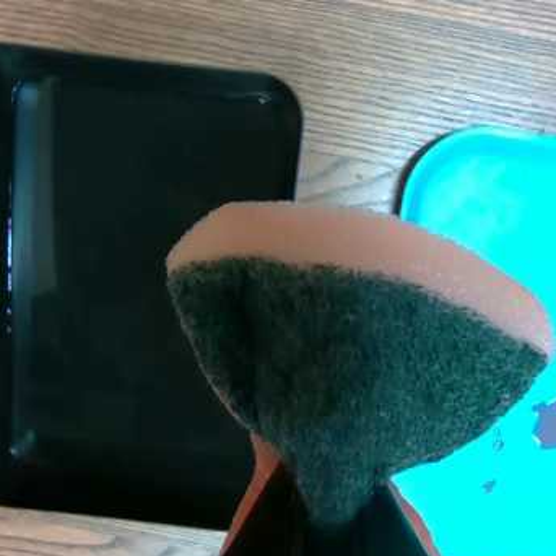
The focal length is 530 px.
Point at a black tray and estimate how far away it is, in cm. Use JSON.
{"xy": [112, 145], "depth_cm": 32.5}
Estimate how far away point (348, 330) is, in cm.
6.8
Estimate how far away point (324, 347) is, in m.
0.070
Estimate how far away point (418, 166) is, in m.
0.313
